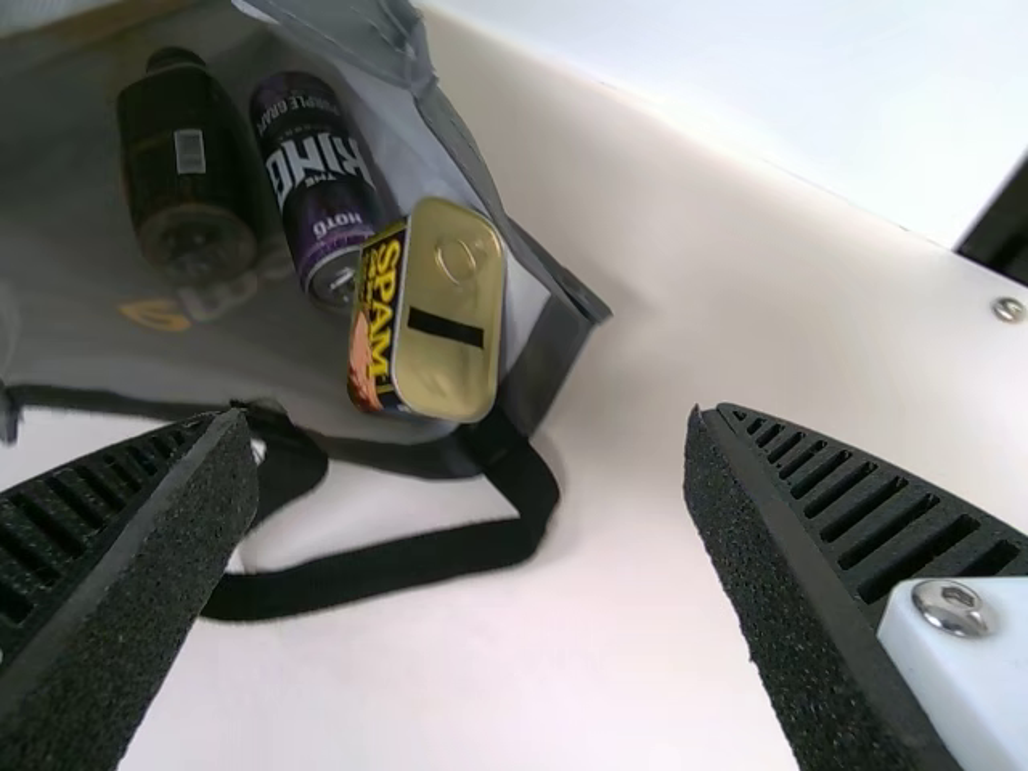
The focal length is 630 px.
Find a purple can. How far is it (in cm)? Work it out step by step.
Position in the image: (317, 185)
Edge pixels: (279, 200), (369, 172)
Size in the image = sqrt((369 - 279)^2 + (200 - 172)^2) = 94 px
Actual size ≈ 5.1 cm
Distance from the camera = focal length * actual size / size in the image = 630 * 5.1 / 94 = 34.2 cm
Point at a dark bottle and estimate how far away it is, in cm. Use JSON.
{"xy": [188, 163], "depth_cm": 34.8}
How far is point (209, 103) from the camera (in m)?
0.373
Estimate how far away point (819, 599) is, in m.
0.068
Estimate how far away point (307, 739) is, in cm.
26.4
